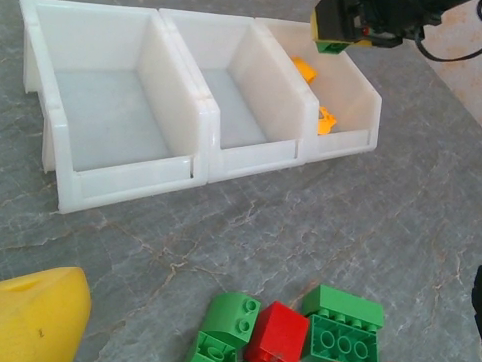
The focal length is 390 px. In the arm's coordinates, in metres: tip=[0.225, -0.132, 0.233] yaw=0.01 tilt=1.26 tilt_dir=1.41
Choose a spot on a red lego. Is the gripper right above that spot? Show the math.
Red lego: at (274, 349)
Spot straight below the gripper: below the picture
Offset right in the picture ≈ 0.094 m
Offset up in the picture ≈ 0.048 m
Picture right, in the arm's axes = (cos(yaw), sin(yaw)) = (cos(0.01), sin(0.01)) = (1.000, 0.010)
Picture up, in the arm's axes = (-sin(yaw), cos(yaw)) = (-0.010, 1.000)
Move = offset right * picture right + offset up * picture up = 0.094 * (1.000, 0.010) + 0.048 * (-0.010, 1.000) = (0.094, 0.049) m
Goal = tip + move = (0.225, -0.132) + (0.094, 0.049) = (0.319, -0.083) m
Distance to move = sqrt(0.094^2 + 0.049^2) = 0.106 m
Lined up (within 0.02 m)? 0.106 >= 0.02, so no
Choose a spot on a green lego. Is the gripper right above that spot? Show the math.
Green lego: at (230, 319)
Spot straight below the gripper: below the picture
Offset right in the picture ≈ 0.061 m
Offset up in the picture ≈ 0.064 m
Picture right, in the arm's axes = (cos(yaw), sin(yaw)) = (cos(0.01), sin(0.01)) = (1.000, 0.010)
Picture up, in the arm's axes = (-sin(yaw), cos(yaw)) = (-0.010, 1.000)
Move = offset right * picture right + offset up * picture up = 0.061 * (1.000, 0.010) + 0.064 * (-0.010, 1.000) = (0.060, 0.065) m
Goal = tip + move = (0.225, -0.132) + (0.060, 0.065) = (0.285, -0.067) m
Distance to move = sqrt(0.060^2 + 0.065^2) = 0.088 m
Lined up (within 0.02 m)? 0.088 >= 0.02, so no
